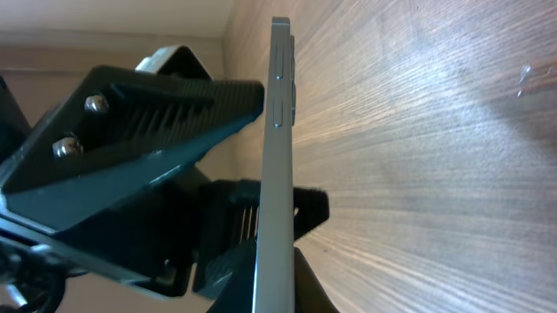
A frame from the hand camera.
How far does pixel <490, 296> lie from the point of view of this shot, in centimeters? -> 19.9 centimeters
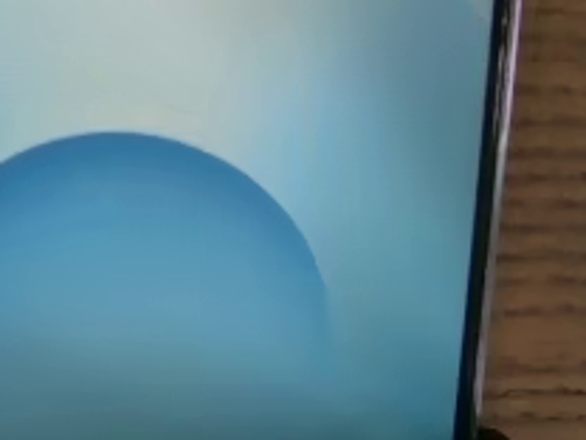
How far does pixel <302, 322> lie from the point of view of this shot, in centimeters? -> 9.2 centimeters
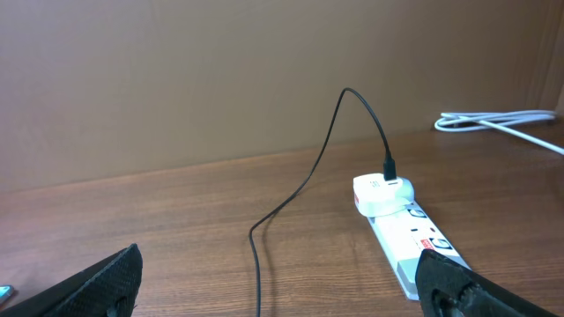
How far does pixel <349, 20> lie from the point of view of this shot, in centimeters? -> 51.9 centimeters
